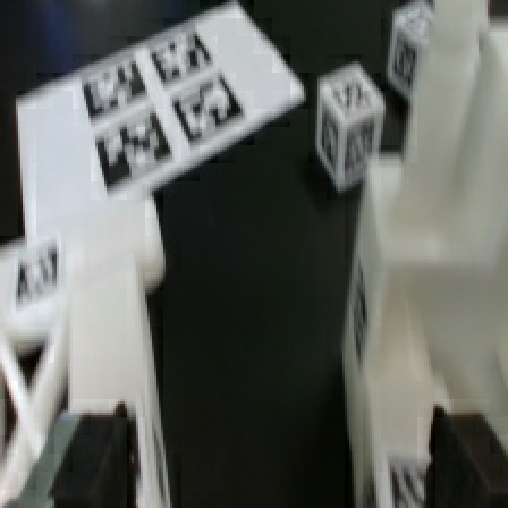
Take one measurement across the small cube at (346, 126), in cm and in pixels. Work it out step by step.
Real size ≈ 4.0 cm
Edge pixels: (319, 125), (382, 128)
Apparent size = sqrt((382 - 319)^2 + (128 - 125)^2) = 63 px
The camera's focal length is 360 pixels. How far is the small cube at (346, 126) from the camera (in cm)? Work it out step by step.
Depth = focal length * real size / apparent size = 360 * 4.0 / 63 = 22.9 cm
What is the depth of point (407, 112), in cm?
27.3
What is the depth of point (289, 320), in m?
0.193
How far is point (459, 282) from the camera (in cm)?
13.1
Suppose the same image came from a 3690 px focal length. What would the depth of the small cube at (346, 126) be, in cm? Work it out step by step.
Depth = focal length * real size / apparent size = 3690 * 4.0 / 63 = 234.3 cm
